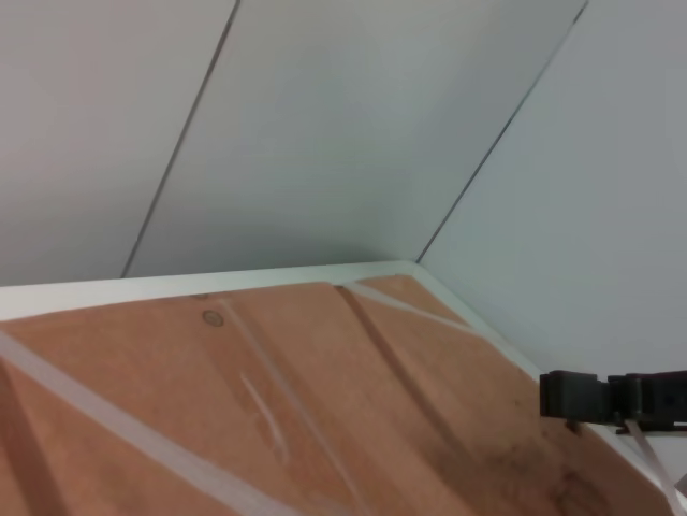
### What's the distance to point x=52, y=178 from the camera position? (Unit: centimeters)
56.8

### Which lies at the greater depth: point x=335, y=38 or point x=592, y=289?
point x=592, y=289

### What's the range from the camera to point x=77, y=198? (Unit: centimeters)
59.1

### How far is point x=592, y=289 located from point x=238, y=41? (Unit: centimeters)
46.2

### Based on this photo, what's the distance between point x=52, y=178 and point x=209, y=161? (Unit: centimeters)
14.2

